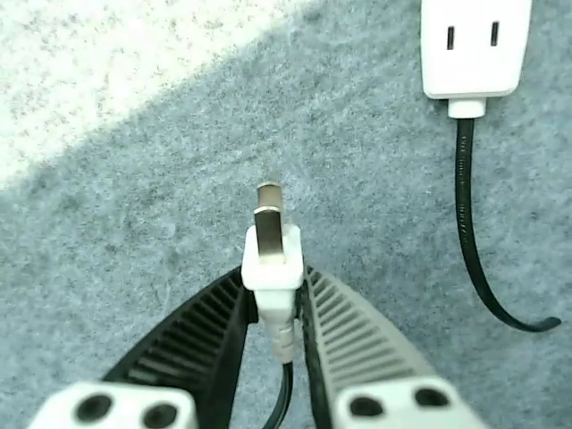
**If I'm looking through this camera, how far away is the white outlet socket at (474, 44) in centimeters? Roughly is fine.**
about 12 centimeters

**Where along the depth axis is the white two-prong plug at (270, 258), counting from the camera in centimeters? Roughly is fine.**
about 11 centimeters

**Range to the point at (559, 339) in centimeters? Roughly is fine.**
about 19 centimeters

